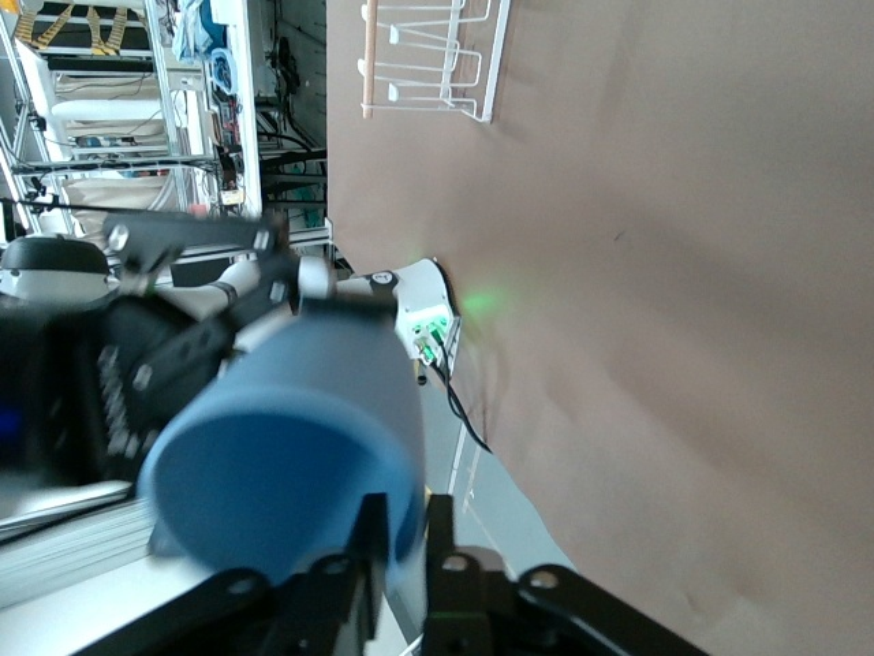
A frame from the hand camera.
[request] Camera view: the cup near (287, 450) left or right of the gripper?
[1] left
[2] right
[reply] [1]
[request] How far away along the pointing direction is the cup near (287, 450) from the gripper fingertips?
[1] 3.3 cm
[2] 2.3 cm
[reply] [1]
